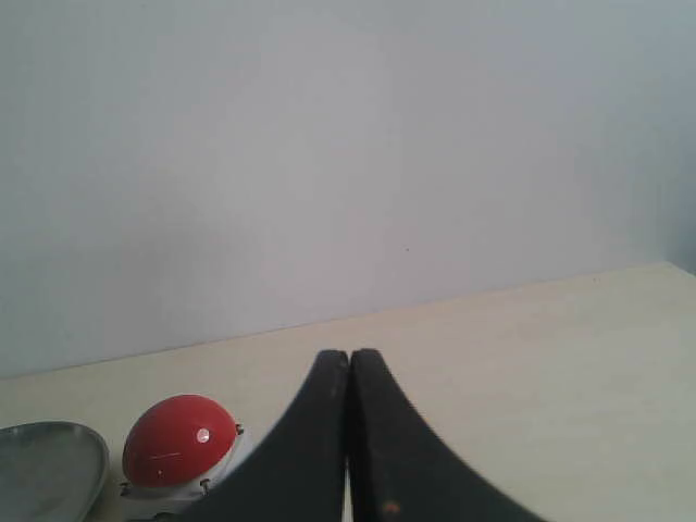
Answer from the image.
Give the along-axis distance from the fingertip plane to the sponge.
I can't answer that: there isn't a sponge in the photo.
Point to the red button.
x=176, y=440
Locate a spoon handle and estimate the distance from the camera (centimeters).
I can't find the spoon handle in this picture.
